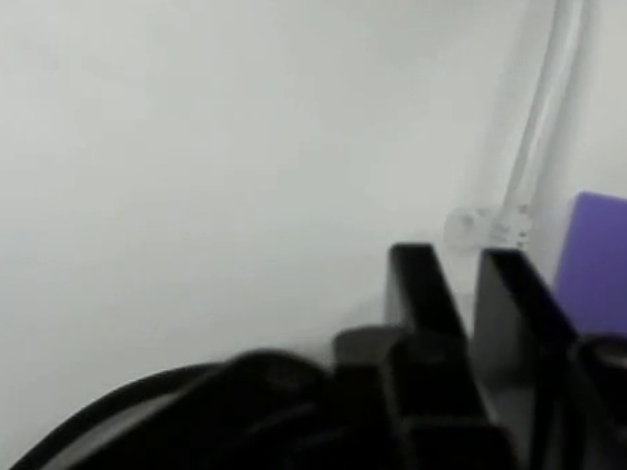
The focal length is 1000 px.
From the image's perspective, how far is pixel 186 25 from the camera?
0.304 meters

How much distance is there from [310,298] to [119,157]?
0.244 feet

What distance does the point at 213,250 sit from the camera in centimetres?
31.4

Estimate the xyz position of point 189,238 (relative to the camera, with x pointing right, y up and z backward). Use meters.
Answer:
(-0.039, -0.001, -0.314)

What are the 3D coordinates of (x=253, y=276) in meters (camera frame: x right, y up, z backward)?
(-0.019, -0.013, -0.315)

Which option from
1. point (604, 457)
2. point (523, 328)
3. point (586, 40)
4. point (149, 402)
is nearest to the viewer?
point (604, 457)

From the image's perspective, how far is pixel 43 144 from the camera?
0.311 meters

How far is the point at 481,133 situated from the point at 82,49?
0.125 m

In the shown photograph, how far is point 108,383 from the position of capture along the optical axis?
322mm

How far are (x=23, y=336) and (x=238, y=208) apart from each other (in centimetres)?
8.1

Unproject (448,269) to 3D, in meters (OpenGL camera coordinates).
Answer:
(0.042, -0.011, -0.312)

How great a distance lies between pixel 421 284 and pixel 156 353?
0.184 m

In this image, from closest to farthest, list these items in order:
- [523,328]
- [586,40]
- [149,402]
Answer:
[523,328] < [586,40] < [149,402]

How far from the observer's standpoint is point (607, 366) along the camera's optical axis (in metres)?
0.127

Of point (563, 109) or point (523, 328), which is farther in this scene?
point (563, 109)

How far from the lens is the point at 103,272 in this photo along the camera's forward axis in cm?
31.7

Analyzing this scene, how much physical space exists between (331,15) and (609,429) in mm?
211

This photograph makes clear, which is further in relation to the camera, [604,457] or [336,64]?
[336,64]

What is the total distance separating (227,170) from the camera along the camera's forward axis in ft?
1.017

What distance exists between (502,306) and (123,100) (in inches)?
7.19

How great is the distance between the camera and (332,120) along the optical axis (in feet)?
1.004

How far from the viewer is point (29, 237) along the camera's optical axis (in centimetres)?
31.6

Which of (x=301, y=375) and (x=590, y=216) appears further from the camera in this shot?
(x=590, y=216)
